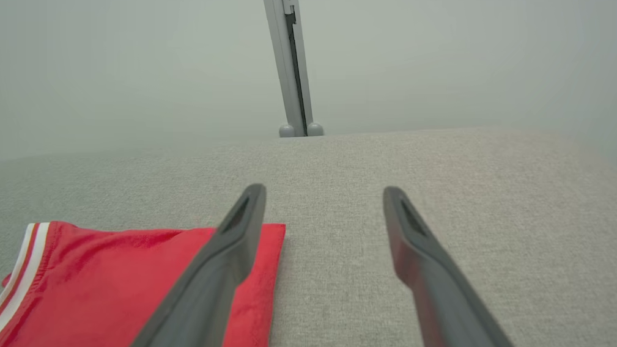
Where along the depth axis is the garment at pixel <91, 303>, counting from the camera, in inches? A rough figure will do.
8 inches
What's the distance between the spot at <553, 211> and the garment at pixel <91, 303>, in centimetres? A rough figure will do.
39 centimetres
